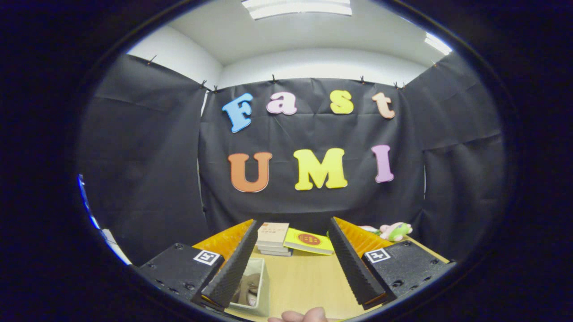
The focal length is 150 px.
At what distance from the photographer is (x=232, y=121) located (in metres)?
1.080

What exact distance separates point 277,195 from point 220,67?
2.260 meters

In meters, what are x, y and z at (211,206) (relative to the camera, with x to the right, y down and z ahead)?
(-0.656, 0.373, 1.021)

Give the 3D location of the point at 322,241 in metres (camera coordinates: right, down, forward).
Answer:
(0.160, 0.451, 0.665)

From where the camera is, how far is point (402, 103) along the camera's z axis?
35.15 inches

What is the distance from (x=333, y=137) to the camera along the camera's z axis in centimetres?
97.5

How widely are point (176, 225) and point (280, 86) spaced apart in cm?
147.9

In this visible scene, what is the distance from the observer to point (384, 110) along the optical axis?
0.923 meters

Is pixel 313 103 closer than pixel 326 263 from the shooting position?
No

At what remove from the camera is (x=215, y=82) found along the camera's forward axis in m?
1.508

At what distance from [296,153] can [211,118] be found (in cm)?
83.0

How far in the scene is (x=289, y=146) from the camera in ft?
3.307

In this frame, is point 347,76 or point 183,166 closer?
point 183,166

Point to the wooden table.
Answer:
(308, 281)

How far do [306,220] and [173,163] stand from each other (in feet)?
3.504

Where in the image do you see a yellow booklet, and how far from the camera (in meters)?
(308, 241), 0.641 meters

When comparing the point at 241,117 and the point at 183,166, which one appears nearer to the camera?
the point at 183,166

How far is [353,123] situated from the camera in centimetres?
96.5

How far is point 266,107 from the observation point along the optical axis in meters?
1.049

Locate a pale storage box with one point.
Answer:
(260, 286)
